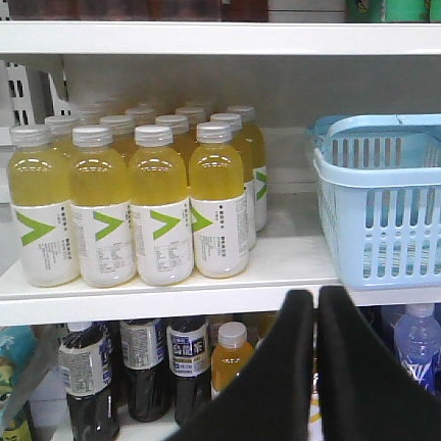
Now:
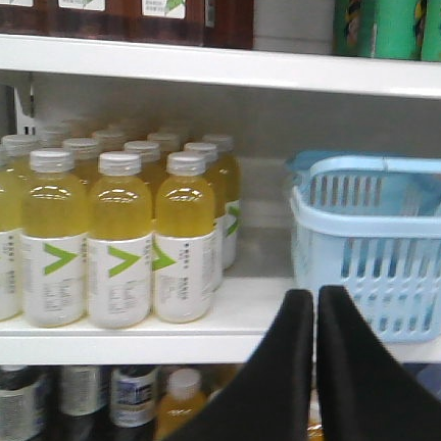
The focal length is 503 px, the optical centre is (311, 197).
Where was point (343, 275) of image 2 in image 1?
[367, 225]
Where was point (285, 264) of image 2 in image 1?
[314, 224]
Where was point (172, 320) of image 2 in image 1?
[214, 275]
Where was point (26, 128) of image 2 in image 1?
[62, 111]
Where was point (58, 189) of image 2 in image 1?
[100, 162]
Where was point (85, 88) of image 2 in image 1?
[114, 70]
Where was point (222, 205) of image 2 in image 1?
[250, 171]
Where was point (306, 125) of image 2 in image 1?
[326, 90]
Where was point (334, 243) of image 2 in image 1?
[356, 195]
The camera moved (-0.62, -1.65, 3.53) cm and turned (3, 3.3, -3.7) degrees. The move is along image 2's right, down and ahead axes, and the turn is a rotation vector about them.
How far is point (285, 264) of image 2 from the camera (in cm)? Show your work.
Same point in image 1: (314, 224)
Lens distortion: small
With the camera's turn undone = (314, 224) rotated by (-3, -3.3, 3.7) degrees = (282, 250)
Parallax in y = 250 - 264 = -14 px
Pixels from centre = 250 - 197 = 53 px
Depth = (focal length * move down - pixels from centre * move ahead) / parallax = (503 * (-1.65) - 53 * 3.53) / (-14) = (-829.95 - 187.09) / (-14) = -1017.04 / (-14) = 72.6 cm
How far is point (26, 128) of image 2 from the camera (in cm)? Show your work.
Same point in image 1: (62, 111)
Lens distortion: small
With the camera's turn undone = (62, 111) rotated by (-3, -3.3, 3.7) degrees = (33, 119)
Parallax in y = 119 - 128 = -9 px, too small to triangulate
Depth ≈ 80.3 cm
